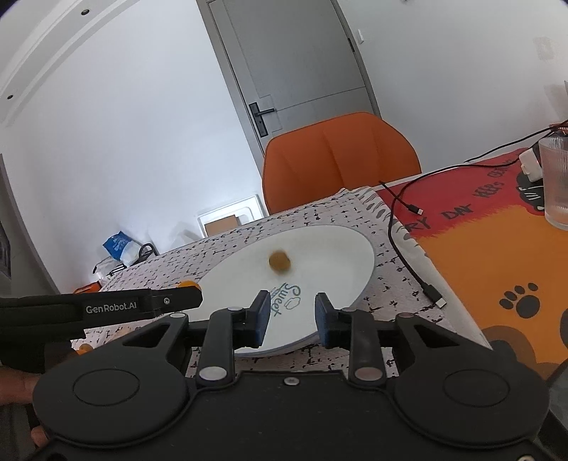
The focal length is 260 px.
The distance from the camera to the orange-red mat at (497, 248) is 22.9 cm.
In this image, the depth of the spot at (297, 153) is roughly 77.0 cm.
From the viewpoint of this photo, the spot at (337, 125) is 79.2 cm away.
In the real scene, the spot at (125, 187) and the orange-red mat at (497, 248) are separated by 217.0 cm, point to point.
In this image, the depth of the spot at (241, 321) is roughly 9.6 cm.
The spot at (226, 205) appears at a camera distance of 180.2 cm.
